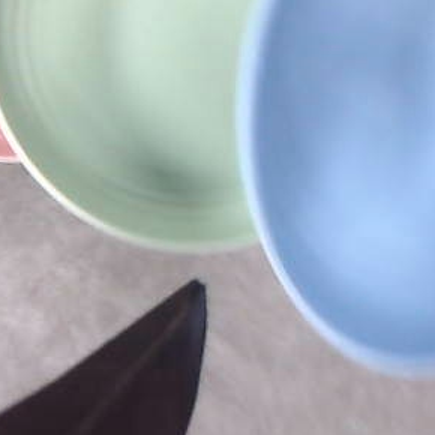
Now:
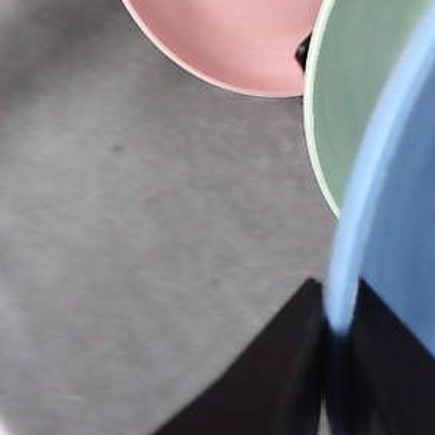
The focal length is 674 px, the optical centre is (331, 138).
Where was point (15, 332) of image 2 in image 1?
out of view
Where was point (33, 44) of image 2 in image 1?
out of view
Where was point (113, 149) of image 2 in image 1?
out of view
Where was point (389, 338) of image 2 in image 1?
on the gripper
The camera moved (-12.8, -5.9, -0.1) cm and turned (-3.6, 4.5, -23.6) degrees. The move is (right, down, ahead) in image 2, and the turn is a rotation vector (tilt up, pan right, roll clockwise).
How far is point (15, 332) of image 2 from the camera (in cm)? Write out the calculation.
Same point in image 1: out of view, so can't triangulate
Depth by eye ≈ 40.9 cm
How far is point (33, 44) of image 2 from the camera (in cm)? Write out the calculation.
Same point in image 1: out of view, so can't triangulate
Depth by eye ≈ 46.7 cm
